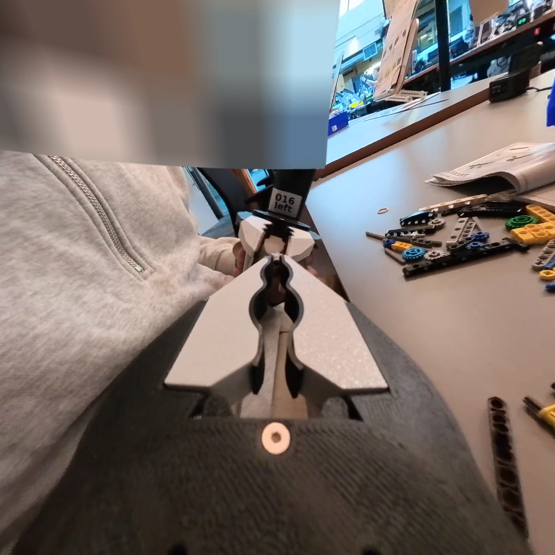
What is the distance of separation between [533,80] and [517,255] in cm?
84.1

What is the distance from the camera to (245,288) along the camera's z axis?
10.2 cm

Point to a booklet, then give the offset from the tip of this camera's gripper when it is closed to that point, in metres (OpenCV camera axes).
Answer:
(504, 171), offset (0.244, -0.100, 0.097)

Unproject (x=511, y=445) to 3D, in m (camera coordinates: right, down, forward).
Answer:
(0.106, 0.077, 0.106)

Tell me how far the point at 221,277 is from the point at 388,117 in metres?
1.29

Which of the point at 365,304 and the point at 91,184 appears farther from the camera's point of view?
the point at 365,304

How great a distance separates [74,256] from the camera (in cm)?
15.5

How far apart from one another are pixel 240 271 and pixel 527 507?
10.36 inches

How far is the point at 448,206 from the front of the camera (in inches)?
11.67

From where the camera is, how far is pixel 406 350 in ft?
0.56

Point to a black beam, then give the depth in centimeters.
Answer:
(504, 450), 10.7 centimeters

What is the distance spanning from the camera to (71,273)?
0.490 ft

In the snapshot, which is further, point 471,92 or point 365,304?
point 471,92

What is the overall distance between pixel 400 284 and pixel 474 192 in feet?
0.65

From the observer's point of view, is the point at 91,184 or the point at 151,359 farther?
the point at 91,184

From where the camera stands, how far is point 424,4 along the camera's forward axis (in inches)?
179.92

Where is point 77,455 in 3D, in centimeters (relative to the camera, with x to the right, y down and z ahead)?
(-4.4, 3.9, 5.2)

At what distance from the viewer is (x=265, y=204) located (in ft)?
3.61

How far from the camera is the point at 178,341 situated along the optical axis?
0.08m
